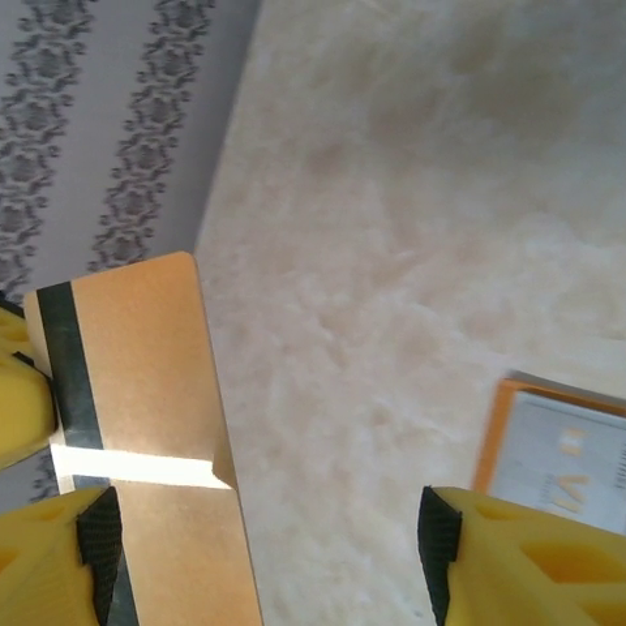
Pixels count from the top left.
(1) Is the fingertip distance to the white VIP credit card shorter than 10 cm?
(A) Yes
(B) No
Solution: B
